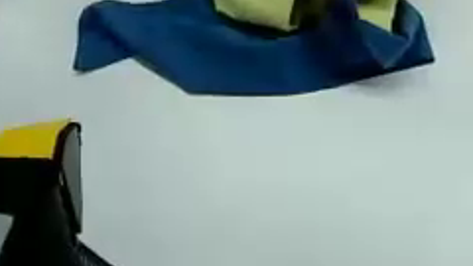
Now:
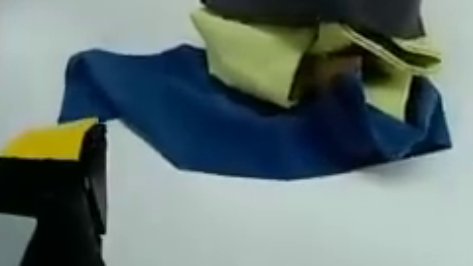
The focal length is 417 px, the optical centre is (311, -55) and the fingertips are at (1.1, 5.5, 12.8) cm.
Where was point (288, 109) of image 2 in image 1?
[289, 32]
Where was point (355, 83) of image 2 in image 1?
out of view
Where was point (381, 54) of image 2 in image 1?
out of view
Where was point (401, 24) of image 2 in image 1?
out of view
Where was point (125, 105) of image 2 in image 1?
[137, 44]
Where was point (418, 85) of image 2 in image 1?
[403, 5]
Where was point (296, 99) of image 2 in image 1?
[296, 23]
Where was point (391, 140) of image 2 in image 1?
[381, 49]
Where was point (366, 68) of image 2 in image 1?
out of view
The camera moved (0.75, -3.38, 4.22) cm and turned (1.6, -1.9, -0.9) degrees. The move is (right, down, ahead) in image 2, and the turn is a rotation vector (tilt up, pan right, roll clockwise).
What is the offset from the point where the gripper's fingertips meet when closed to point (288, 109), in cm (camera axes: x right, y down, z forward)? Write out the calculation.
Same point in image 1: (289, 32)
Lens distortion: too large to triangulate
Estimated depth: about 26.0 cm
Right of the camera: about -1.5 cm
Down from the camera: about 10.8 cm
From the fingertips = (right, down, depth) - fingertips = (-1.5, 10.8, 26.0) - (1.1, 5.5, 12.8) = (-2.6, 5.3, 13.2) cm
If I closed now, would that point be between the fingertips? no
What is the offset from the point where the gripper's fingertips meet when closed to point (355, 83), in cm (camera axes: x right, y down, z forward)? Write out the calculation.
Same point in image 1: out of view, so can't triangulate
Estimated depth: about 21.4 cm
Right of the camera: about 2.4 cm
Down from the camera: about 7.4 cm
From the fingertips = (right, down, depth) - fingertips = (2.4, 7.4, 21.4) - (1.1, 5.5, 12.8) = (1.3, 1.9, 8.6) cm
If I closed now, would that point be between the fingertips? no
